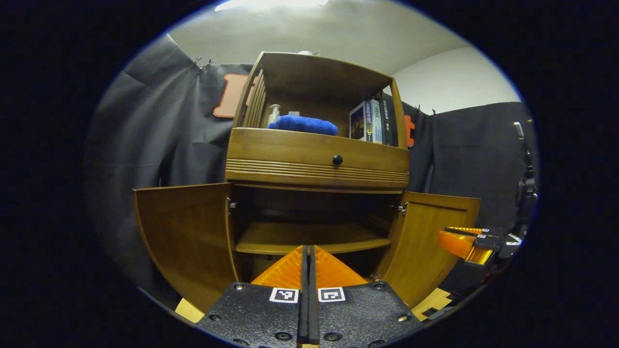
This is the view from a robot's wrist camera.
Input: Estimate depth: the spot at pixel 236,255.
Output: 36.2 centimeters
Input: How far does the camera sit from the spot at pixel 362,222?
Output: 65.5 centimeters
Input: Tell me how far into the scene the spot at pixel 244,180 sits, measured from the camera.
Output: 33.8 centimeters
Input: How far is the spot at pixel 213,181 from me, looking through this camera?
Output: 63.1 centimeters
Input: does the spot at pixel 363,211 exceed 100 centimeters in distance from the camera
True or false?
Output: false
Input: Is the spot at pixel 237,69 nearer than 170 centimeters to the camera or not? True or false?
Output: true
